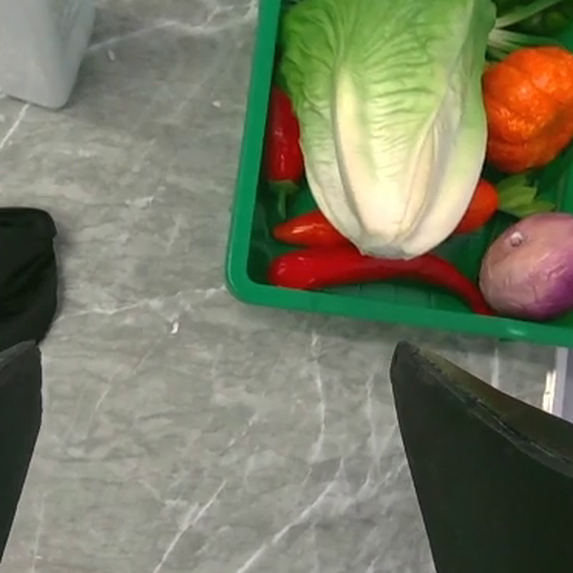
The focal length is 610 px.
does the gripper need to shift right to line up with the lettuce at pixel 388,84
Yes.

What's the camera depth reading for the lettuce at pixel 388,84 (cm)? Roughly is fine.
Looking through the camera, the lettuce at pixel 388,84 is about 31 centimeters away.

